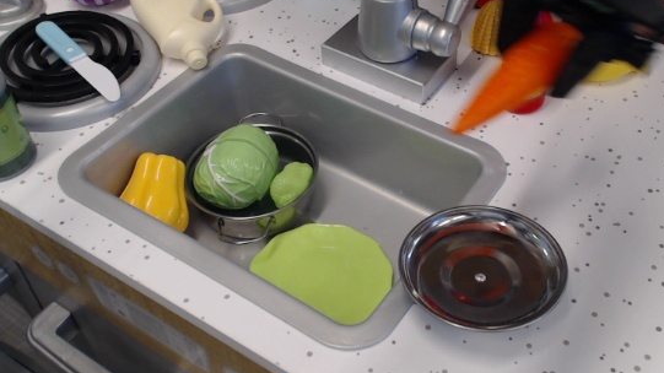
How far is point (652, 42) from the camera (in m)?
0.353
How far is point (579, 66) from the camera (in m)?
0.376
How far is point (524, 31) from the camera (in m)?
0.413
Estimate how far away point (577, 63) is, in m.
0.375
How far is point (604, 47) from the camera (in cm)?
35.9
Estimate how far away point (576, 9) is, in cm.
37.0
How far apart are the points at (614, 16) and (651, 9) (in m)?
0.017
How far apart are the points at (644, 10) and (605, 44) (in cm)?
2.3
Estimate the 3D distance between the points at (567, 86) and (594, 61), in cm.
2.5
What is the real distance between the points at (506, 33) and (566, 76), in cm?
4.0
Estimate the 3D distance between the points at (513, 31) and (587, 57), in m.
0.046
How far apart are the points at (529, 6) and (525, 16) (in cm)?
0.7
